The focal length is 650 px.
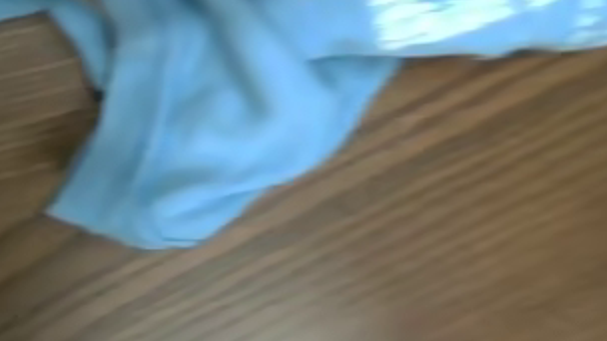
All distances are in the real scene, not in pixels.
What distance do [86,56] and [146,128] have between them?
36 mm

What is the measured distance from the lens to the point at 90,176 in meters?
0.224

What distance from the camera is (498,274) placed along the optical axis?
29.1 centimetres

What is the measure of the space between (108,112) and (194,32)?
0.041m

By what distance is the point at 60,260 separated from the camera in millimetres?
235

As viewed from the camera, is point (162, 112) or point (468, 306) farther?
point (468, 306)

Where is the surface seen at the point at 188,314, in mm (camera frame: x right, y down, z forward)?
(-45, 56, 252)

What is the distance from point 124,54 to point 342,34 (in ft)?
0.235

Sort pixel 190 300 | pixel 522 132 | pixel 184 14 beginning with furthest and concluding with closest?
pixel 522 132 > pixel 190 300 > pixel 184 14

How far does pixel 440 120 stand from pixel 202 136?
0.357ft

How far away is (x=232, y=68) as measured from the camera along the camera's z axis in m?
0.208

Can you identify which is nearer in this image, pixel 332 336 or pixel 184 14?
pixel 184 14

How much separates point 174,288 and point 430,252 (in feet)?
0.355

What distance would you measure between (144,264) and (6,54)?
9.0 cm

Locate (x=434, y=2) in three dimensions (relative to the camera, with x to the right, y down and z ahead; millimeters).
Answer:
(43, -56, 217)

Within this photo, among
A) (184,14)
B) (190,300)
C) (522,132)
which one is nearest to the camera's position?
(184,14)

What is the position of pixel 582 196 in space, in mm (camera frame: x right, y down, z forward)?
(125, 12, 298)

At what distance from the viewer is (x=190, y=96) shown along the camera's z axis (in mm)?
210

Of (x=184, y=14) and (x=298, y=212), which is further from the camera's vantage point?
(x=298, y=212)

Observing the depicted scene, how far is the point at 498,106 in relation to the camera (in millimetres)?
279

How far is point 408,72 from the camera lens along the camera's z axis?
0.867ft

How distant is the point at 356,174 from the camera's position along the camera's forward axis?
26.4 cm

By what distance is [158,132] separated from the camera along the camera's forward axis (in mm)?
211
